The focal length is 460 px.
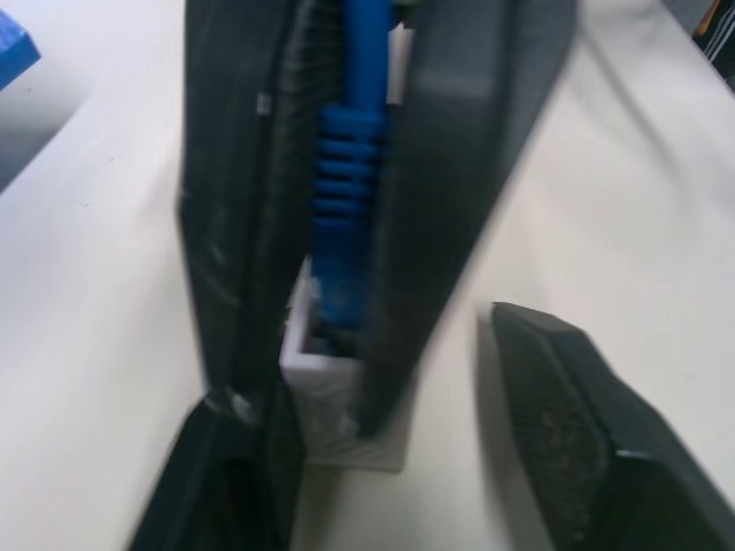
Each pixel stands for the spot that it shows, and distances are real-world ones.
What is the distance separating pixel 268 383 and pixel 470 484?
1.89 inches

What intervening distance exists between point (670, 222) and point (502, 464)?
0.095m

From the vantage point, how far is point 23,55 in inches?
4.99

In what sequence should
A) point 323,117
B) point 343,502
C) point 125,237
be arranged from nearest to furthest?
point 323,117, point 343,502, point 125,237

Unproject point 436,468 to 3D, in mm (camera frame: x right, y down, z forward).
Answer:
(14, 38, 88)

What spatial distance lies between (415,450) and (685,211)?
114 mm

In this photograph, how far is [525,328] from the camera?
83 millimetres

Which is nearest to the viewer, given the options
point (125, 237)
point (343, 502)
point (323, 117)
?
point (323, 117)

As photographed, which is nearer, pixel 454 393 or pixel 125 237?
pixel 454 393

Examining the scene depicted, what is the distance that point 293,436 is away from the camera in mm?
75

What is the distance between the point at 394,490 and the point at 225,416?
40mm

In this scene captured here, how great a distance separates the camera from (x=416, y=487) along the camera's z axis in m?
0.086

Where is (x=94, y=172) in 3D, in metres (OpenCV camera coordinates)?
(-0.091, -0.035, 0.149)

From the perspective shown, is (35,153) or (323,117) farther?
(35,153)

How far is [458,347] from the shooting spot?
0.102 m

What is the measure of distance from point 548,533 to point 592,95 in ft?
0.534

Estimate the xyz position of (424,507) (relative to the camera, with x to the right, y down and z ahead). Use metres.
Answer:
(0.011, 0.043, 0.085)

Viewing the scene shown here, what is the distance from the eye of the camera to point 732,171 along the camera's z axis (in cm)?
15.2

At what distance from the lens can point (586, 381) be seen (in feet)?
0.208

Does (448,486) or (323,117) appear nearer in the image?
(323,117)

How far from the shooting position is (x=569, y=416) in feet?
0.211

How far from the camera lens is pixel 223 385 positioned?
6.0 cm
